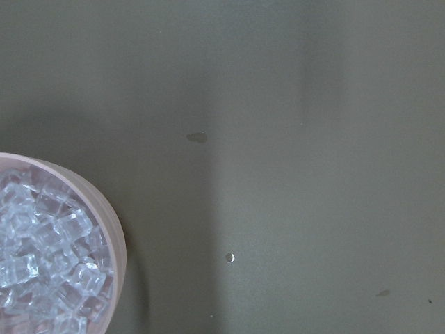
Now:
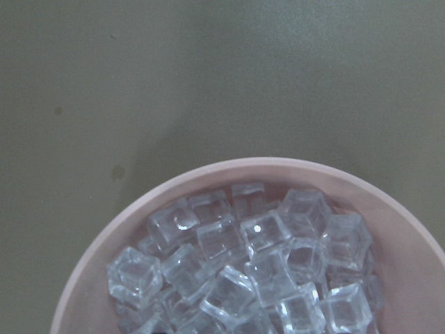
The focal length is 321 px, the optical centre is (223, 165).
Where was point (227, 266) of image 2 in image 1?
out of view
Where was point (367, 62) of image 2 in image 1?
[85, 56]
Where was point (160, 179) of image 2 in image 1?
out of view
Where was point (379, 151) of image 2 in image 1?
[116, 114]
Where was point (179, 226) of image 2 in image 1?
out of view
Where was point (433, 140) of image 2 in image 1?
[151, 93]
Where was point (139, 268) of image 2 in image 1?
out of view
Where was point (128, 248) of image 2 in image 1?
out of view
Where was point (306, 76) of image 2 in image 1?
[49, 83]
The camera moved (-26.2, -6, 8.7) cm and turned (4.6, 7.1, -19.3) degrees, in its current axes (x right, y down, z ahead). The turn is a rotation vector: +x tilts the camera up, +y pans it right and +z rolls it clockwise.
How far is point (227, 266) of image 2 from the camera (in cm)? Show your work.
Match in image 1: out of view, so can't triangulate
Depth by eye ≈ 18.6 cm
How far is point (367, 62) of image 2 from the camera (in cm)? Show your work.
Match in image 1: (85, 56)
Lens distortion: small
Corrected for the turn = (85, 56) rotated by (-4.6, -7.1, 19.3) degrees = (83, 32)
Parallax in x = 83 - 367 = -284 px
Pixels from centre = 83 - 223 = -140 px
Depth = (focal length * move right - pixels from centre * move ahead) / parallax = (321 * (-26.2) - (-140) * 8.7) / (-284) = (-8410.2 - (-1218)) / (-284) = -7192.2 / (-284) = 25.3 cm
